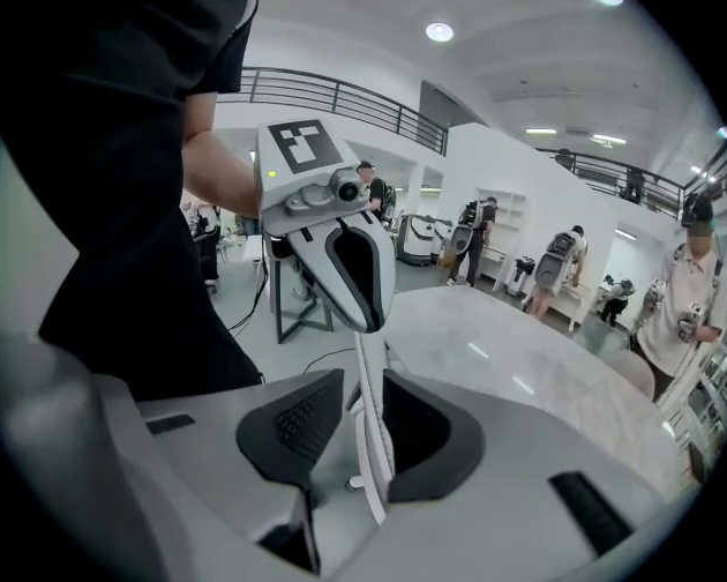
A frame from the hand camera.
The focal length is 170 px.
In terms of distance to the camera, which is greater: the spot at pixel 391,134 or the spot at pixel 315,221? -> the spot at pixel 391,134
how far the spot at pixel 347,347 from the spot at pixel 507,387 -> 1.22 m
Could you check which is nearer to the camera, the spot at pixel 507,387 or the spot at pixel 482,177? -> the spot at pixel 507,387
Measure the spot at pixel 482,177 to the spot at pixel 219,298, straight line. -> 5.28 m
